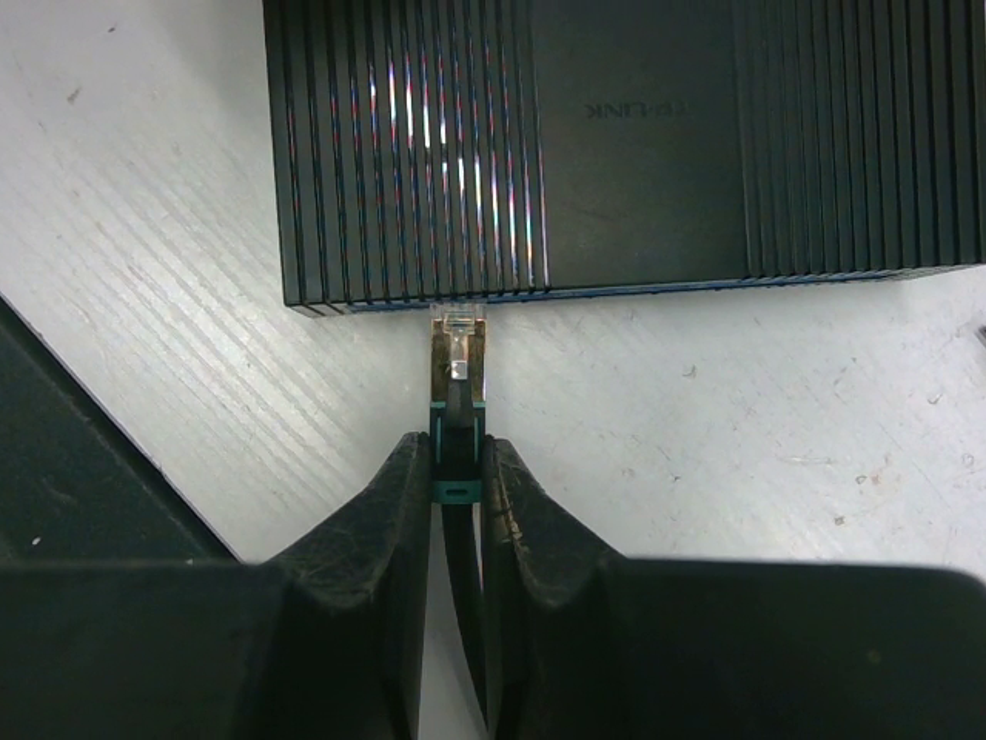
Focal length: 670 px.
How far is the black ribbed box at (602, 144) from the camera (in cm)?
13.2
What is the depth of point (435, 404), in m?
0.14
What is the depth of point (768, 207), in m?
0.13
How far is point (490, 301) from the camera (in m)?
0.14
